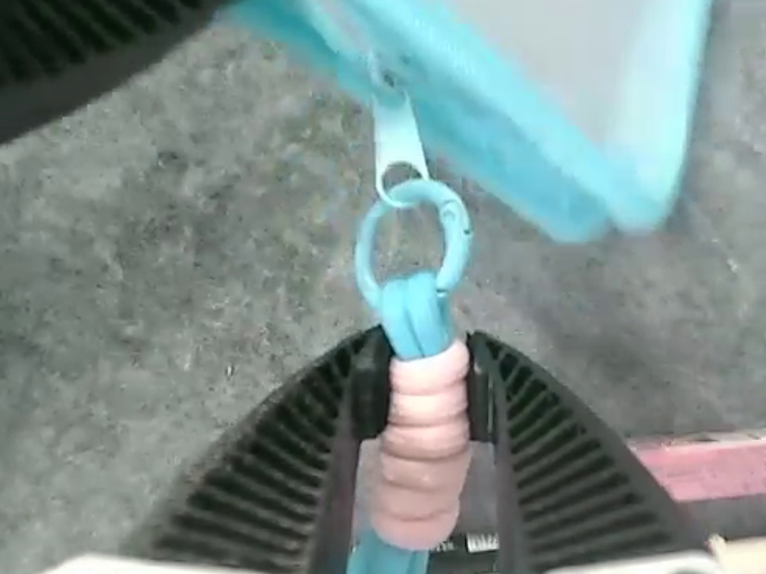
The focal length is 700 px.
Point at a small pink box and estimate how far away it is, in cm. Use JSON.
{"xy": [730, 464], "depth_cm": 21.3}
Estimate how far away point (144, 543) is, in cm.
7.9
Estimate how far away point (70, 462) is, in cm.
20.2
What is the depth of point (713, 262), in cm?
22.9
